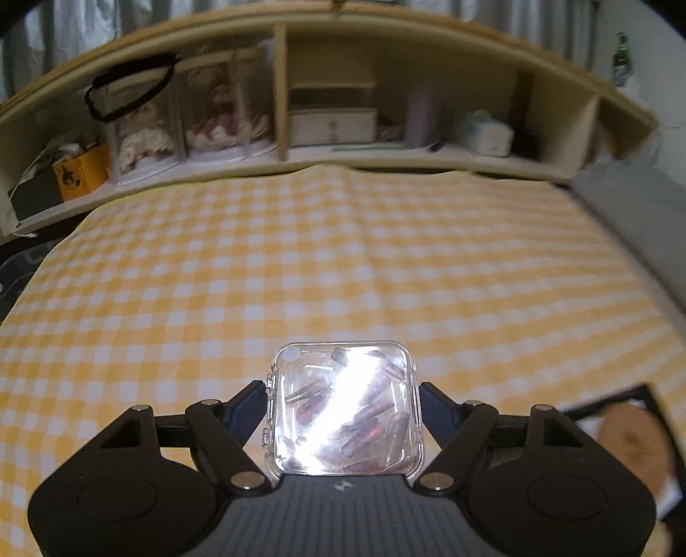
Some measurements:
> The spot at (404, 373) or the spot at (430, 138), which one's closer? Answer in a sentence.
Comparing the spot at (430, 138) with the spot at (404, 373), the nearer to the camera is the spot at (404, 373).
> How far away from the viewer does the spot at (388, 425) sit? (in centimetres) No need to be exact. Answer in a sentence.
The z-distance from the camera to the spot at (388, 425) is 12cm.
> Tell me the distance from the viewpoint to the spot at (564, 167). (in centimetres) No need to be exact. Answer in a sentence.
The distance from the camera to the spot at (564, 167) is 61cm.
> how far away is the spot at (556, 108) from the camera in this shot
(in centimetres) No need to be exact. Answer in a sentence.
Measured from the camera, the spot at (556, 108) is 57cm away.
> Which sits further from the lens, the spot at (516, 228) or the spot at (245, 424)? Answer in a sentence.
Measured from the camera, the farther of the spot at (245, 424) and the spot at (516, 228) is the spot at (516, 228).
